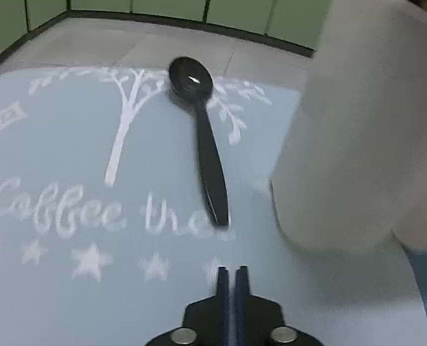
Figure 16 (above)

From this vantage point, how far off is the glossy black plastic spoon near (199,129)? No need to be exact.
Looks like 187 mm.
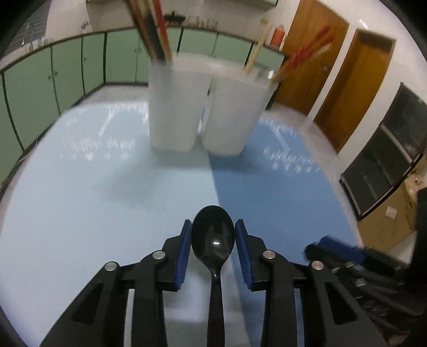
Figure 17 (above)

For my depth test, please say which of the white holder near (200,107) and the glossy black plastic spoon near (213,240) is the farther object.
Looks like the white holder.
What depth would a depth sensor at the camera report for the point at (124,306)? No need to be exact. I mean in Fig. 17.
About 53 mm from the camera.
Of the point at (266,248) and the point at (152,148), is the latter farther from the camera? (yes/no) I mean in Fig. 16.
Yes.
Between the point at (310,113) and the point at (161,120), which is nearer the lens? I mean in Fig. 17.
The point at (161,120) is closest.
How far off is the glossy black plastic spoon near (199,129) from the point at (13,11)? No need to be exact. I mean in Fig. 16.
Estimated: 1648 mm.
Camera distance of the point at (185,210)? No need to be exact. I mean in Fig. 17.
About 173 mm.
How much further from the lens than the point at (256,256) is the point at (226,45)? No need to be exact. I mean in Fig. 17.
1164 mm, approximately.
